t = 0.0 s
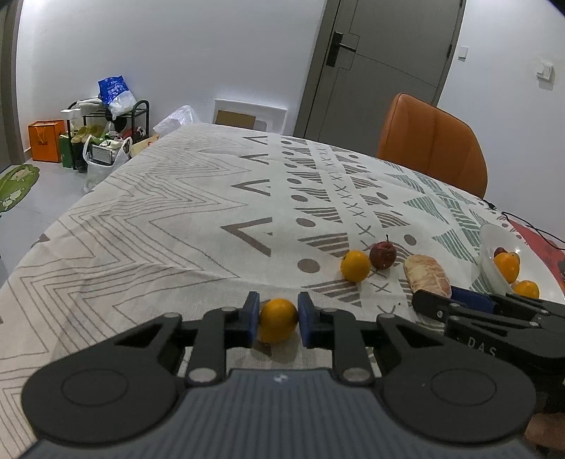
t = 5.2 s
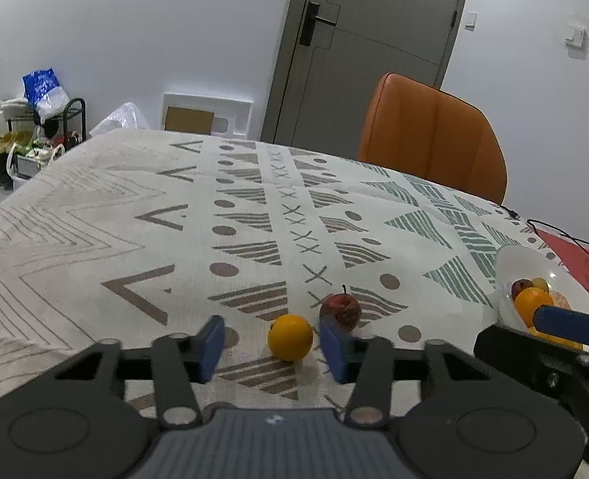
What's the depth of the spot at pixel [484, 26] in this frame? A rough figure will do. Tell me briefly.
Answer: The spot at pixel [484, 26] sits 4 ft from the camera.
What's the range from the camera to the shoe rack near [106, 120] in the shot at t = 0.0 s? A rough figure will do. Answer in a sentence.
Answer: The image puts the shoe rack near [106, 120] in the shot at t = 0.0 s at a depth of 5 ft.
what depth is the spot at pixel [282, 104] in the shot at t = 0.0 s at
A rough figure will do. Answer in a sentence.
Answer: The depth at the spot at pixel [282, 104] in the shot at t = 0.0 s is 5 ft.
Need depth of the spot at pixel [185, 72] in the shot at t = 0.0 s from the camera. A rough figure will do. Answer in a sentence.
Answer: The camera is separated from the spot at pixel [185, 72] in the shot at t = 0.0 s by 4 ft.
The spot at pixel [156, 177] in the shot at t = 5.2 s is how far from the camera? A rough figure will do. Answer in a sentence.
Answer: The depth of the spot at pixel [156, 177] in the shot at t = 5.2 s is 1 ft.
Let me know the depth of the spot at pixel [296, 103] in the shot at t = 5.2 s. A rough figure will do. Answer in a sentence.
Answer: The range from the camera to the spot at pixel [296, 103] in the shot at t = 5.2 s is 5 ft.
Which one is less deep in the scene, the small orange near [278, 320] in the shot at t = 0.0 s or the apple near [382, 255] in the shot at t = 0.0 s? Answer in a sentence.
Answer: For the small orange near [278, 320] in the shot at t = 0.0 s versus the apple near [382, 255] in the shot at t = 0.0 s, closer to the camera is the small orange.
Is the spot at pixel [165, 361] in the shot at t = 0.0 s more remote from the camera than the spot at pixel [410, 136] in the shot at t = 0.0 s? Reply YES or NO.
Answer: NO
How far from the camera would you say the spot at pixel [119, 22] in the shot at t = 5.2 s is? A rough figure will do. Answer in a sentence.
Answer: Along the camera's viewing axis, the spot at pixel [119, 22] in the shot at t = 5.2 s is 4 ft out.
